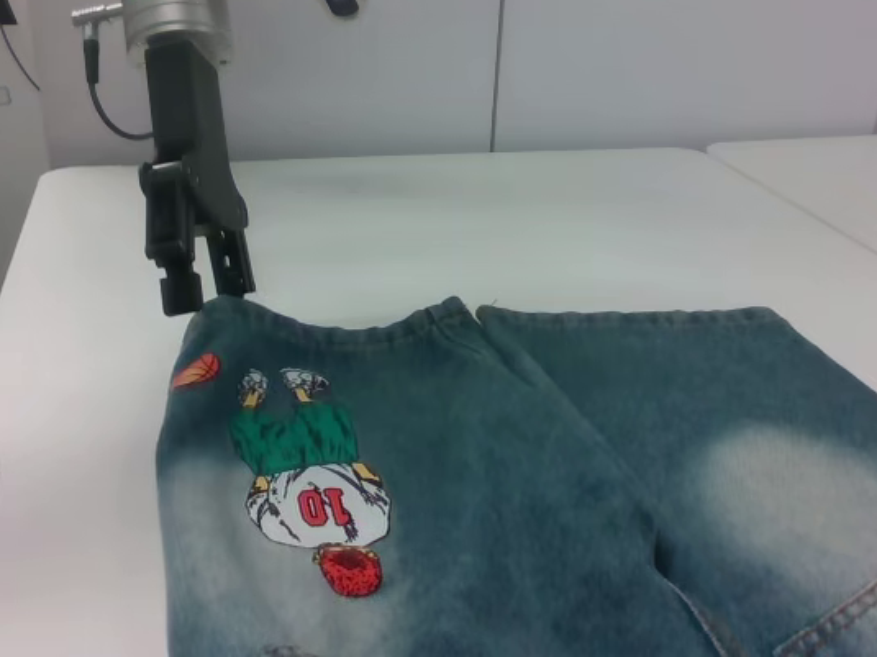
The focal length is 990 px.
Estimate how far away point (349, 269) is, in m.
0.648
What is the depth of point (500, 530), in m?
0.412
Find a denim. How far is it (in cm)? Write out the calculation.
Location: (418, 461)
Opposite edges: (158, 477), (633, 477)
Size in the image = 633 − 158 = 475 px
Physical size ≈ 20.9 cm
Depth = focal length × physical size ÷ size in the image = 990 × 20.9 ÷ 475 = 43.6 cm
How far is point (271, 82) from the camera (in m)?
0.829
